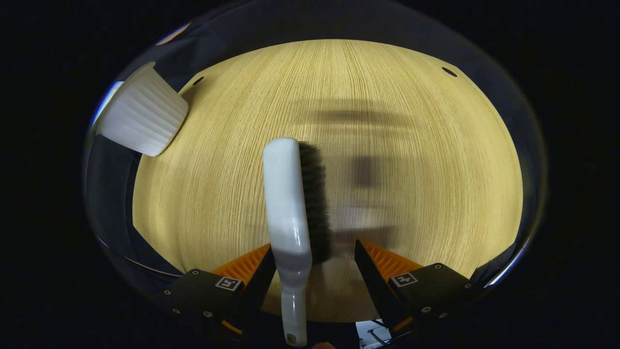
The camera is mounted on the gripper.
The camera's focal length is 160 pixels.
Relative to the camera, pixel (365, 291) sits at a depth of 142 mm.
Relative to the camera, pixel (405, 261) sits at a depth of 86 mm.
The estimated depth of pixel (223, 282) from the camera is 61 mm.
